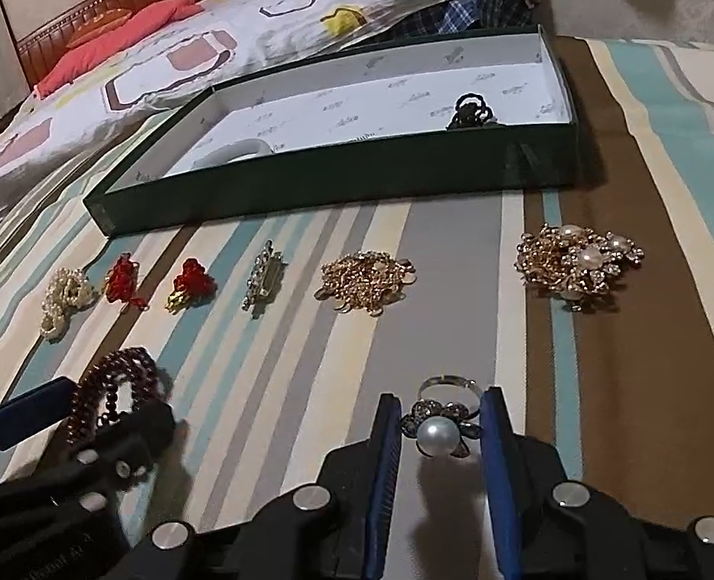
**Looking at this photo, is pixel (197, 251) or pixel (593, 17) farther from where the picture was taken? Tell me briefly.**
That would be pixel (593, 17).

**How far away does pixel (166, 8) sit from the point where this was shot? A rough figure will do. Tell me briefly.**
Estimated at 185 centimeters.

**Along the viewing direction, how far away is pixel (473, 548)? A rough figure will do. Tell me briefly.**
Approximately 11 centimeters.

